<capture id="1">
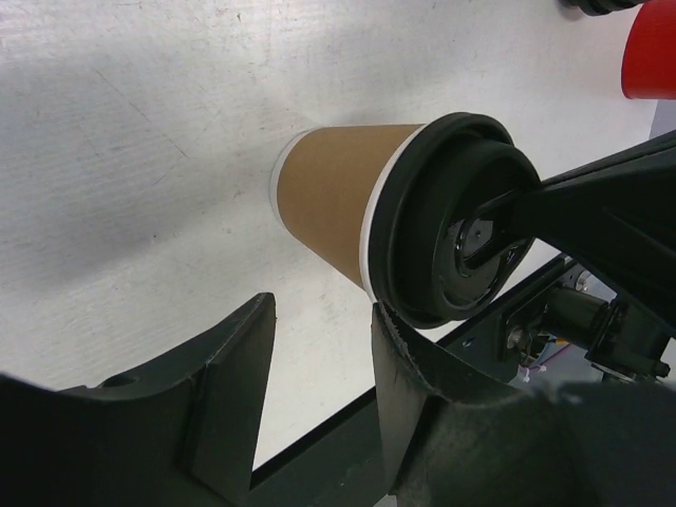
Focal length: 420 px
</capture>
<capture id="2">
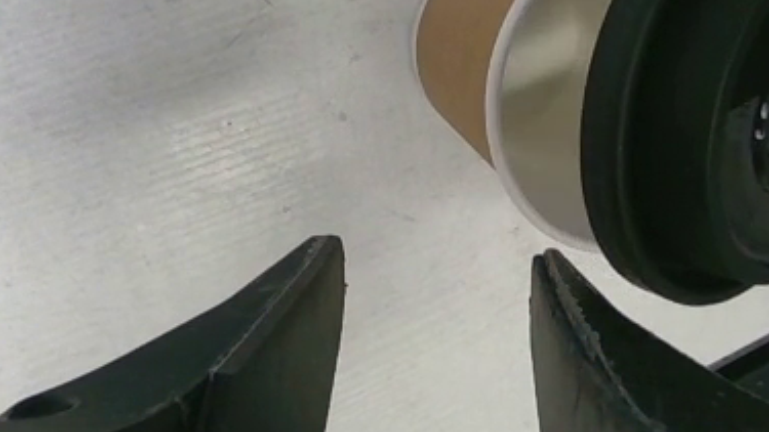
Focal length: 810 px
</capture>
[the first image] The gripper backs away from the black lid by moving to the left.
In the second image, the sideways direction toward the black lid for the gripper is right.
